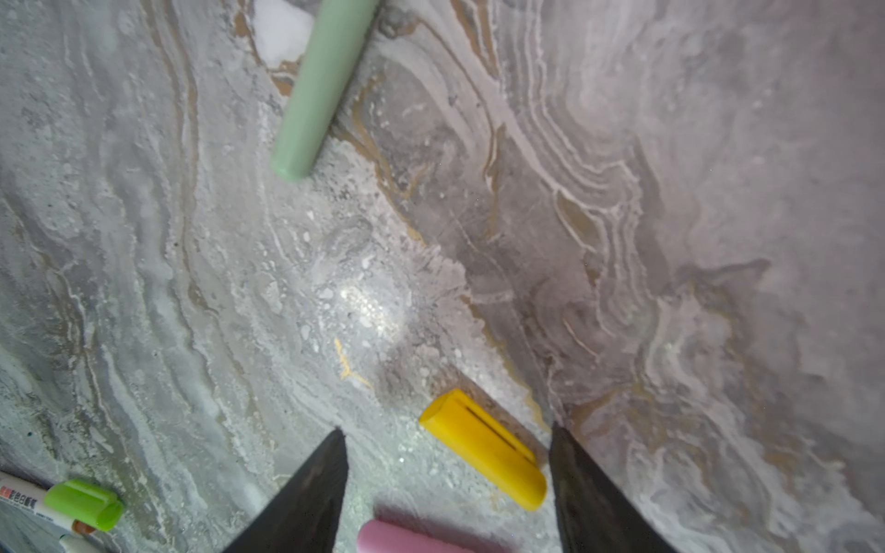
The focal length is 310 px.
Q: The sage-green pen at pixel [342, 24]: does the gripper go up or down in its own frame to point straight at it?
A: Up
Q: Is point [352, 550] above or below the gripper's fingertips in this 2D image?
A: Below
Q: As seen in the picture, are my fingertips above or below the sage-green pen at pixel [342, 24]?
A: Below
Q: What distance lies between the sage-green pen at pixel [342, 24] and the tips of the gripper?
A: 10.8 cm
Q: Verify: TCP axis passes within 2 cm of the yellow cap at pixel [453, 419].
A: Yes
